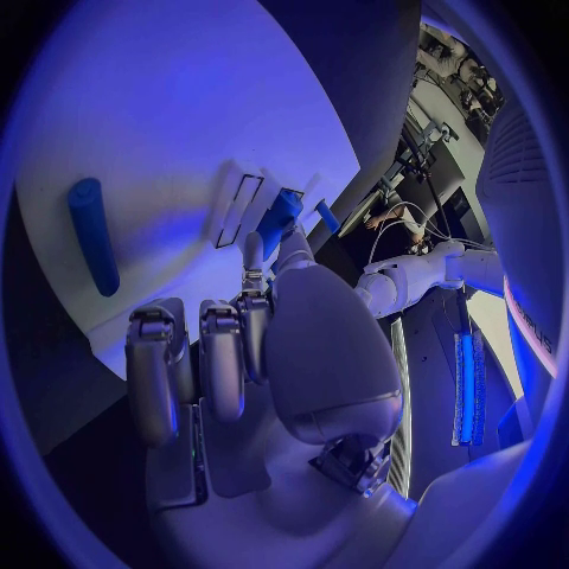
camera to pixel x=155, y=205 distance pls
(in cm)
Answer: 6.6 cm.
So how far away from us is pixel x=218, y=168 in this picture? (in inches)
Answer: 3.2 in.
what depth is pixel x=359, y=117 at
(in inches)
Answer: 5.2 in.
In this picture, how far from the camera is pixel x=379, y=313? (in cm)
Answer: 32.9 cm.
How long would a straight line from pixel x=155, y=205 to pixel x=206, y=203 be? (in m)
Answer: 0.034 m.
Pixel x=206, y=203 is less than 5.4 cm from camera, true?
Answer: No.
